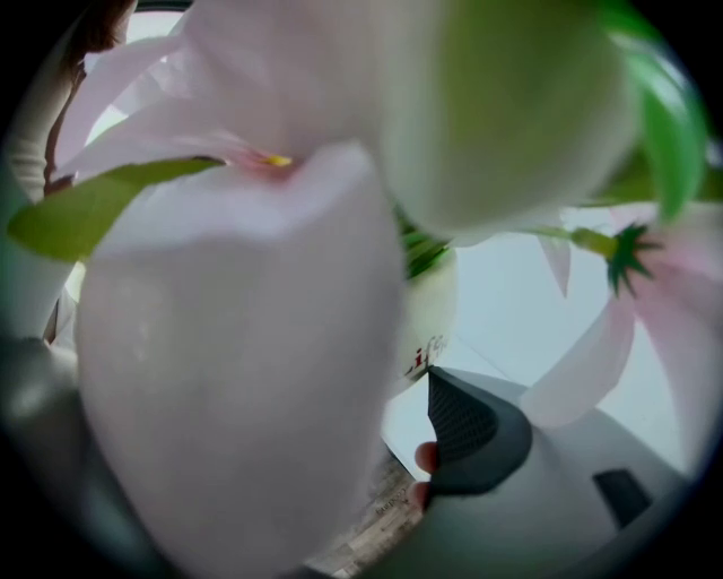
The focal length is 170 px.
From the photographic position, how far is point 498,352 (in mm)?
509

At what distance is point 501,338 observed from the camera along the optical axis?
0.505 metres

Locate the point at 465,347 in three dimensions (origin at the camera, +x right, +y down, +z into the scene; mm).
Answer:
(421, 245, 606)

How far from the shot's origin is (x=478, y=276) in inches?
22.29

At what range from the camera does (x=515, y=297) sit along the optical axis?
468mm

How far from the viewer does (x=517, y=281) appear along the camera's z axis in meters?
0.461

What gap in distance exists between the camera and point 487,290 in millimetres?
542

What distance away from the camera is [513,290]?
0.473 m

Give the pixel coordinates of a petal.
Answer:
(236, 373)

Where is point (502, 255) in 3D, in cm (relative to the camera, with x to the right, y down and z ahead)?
(49.2, -11.3, 49.4)

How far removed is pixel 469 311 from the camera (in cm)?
59.9
